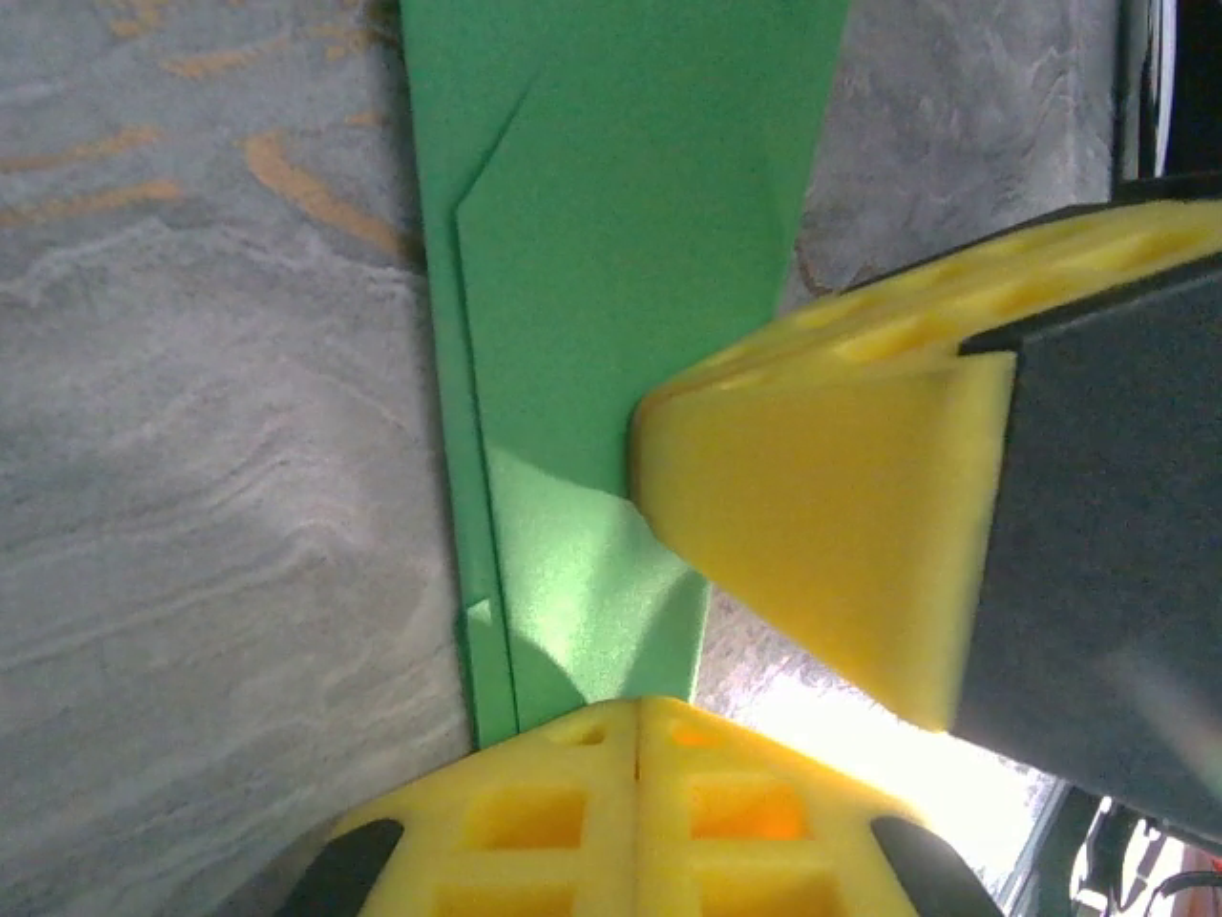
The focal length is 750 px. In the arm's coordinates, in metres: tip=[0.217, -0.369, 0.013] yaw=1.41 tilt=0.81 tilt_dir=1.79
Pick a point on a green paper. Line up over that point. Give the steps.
Green paper: pixel (613, 157)
Where the gripper would land: (622, 736)
Gap right in the image ≈ -0.002 m
Gap up in the image ≈ 0.069 m
Image right, in the arm's axes = (cos(yaw), sin(yaw)) = (cos(1.41), sin(1.41)) = (0.160, 0.987)
Image up, in the arm's axes = (-sin(yaw), cos(yaw)) = (-0.987, 0.160)
Move = gap right × image right + gap up × image up = -0.002 × (0.160, 0.987) + 0.069 × (-0.987, 0.160) = (-0.068, 0.009) m
Goal = tip + move = (0.217, -0.369) + (-0.068, 0.009) = (0.149, -0.360) m
Length of the move = √((-0.068)² + 0.009²) = 0.069 m
Lined up to begin with (within 0.02 m)? 0.069 ≥ 0.02, so no
